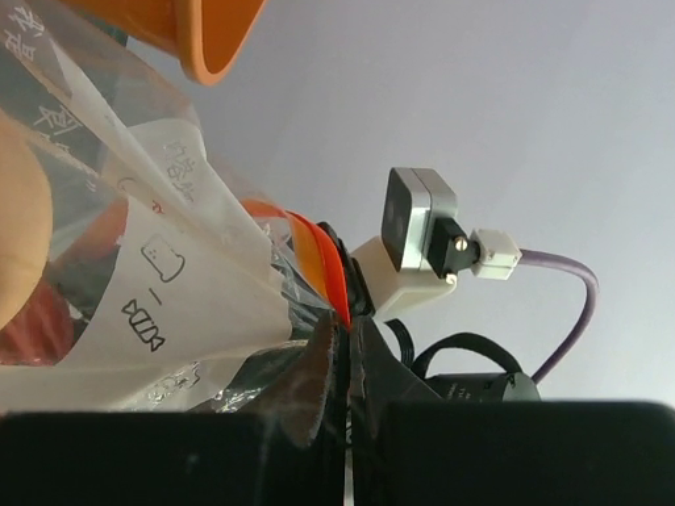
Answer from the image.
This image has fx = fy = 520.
1. Is the spot at pixel (542,3) nearer than 0.2 metres to the camera or not? Yes or no?
No
2. In this picture, how far from the camera is the spot at pixel (383,3)?
The depth is 0.612 metres.
3. Find which of the spot at pixel (434,484) and the spot at pixel (542,41) lies farther from the camera.
the spot at pixel (542,41)
4. How far is the spot at pixel (350,176) from where the picture was taken?
Its depth is about 0.672 metres.
5. From the camera, how far is the spot at pixel (245,178)?
It's roughly 0.681 metres from the lens.
6. I want to know how far the spot at pixel (604,5) is from the camera.
That's 0.597 metres.
